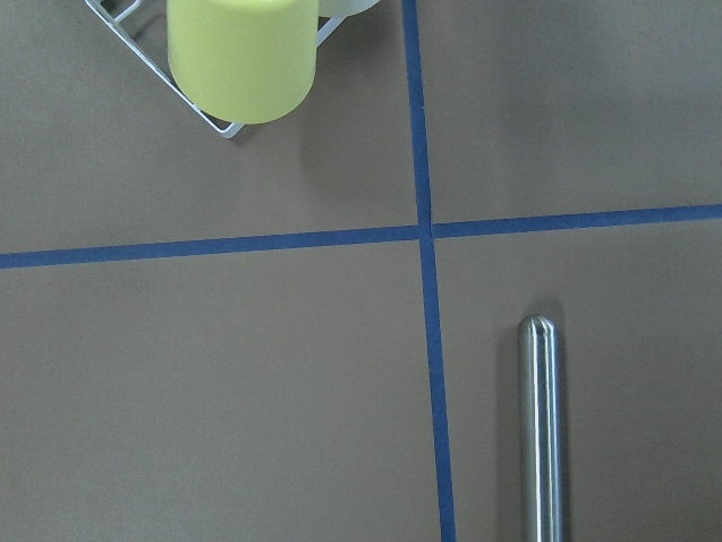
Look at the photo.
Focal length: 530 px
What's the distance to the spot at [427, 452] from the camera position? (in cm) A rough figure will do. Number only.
35
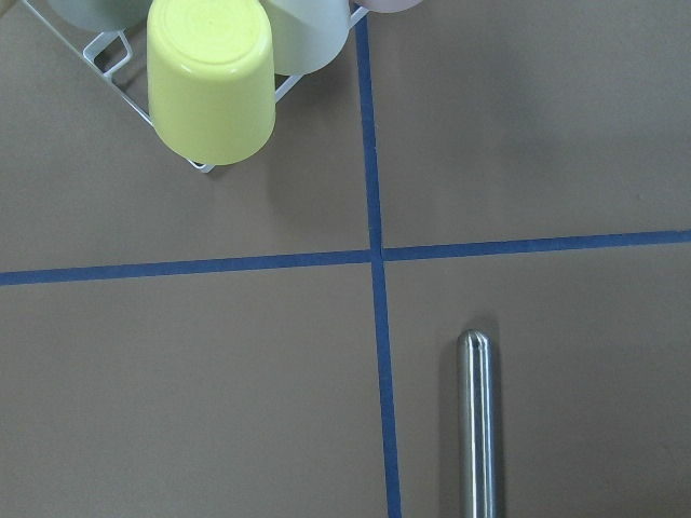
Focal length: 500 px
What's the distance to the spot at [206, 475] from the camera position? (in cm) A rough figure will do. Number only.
37
